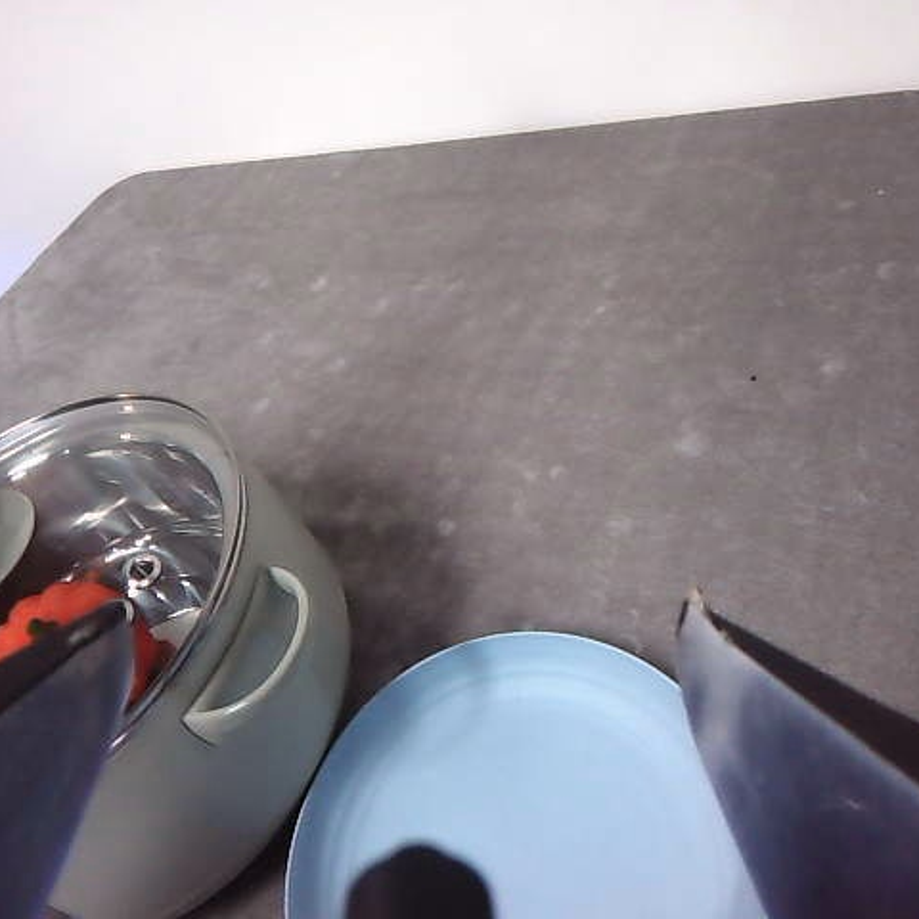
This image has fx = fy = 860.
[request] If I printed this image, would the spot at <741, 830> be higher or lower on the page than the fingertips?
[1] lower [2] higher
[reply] 1
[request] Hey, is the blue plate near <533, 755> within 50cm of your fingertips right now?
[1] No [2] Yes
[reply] 2
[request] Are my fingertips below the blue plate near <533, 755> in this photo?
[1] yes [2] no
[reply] 2
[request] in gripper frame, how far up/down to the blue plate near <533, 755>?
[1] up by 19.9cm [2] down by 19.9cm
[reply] 2
